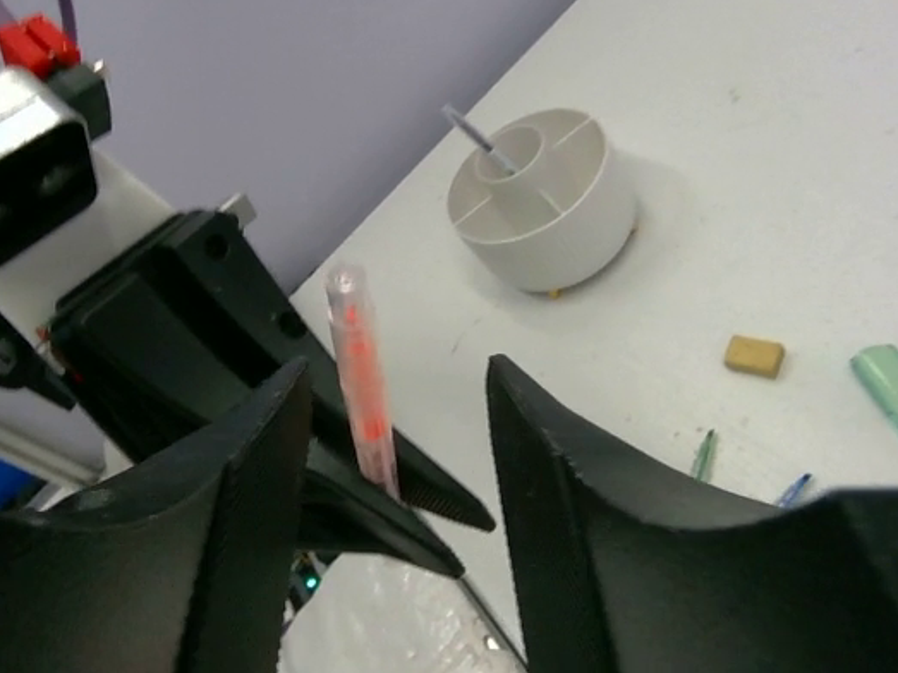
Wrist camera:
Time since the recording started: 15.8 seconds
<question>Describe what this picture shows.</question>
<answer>Black gripper fingers are in the foreground, with another robot gripper near a clear tube with red inside, and a round off-white divided holder, a small tan block and a few other small items nearby.</answer>
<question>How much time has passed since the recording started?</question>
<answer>15.8 seconds</answer>
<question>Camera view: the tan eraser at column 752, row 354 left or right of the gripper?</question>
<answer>right</answer>
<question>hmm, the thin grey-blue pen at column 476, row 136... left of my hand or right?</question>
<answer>right</answer>
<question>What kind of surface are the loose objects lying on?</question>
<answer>A white tabletop</answer>
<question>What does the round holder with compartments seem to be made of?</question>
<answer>Plastic</answer>
